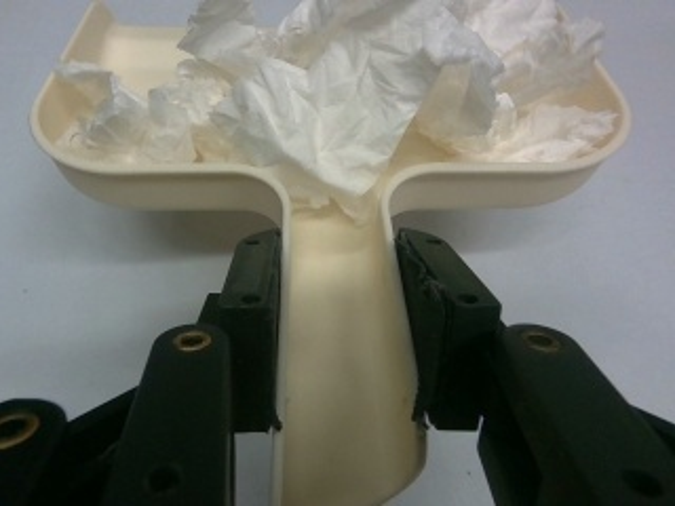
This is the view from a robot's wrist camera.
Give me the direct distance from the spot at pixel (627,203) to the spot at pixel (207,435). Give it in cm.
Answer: 21.1 centimetres
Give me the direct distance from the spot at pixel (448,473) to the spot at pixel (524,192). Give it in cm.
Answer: 8.2 centimetres
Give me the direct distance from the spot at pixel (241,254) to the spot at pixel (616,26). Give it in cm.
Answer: 31.7 centimetres
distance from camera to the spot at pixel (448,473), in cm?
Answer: 13.5 centimetres
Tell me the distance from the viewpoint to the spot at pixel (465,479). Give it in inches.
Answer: 5.3 inches
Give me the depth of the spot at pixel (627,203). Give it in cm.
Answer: 20.6 centimetres
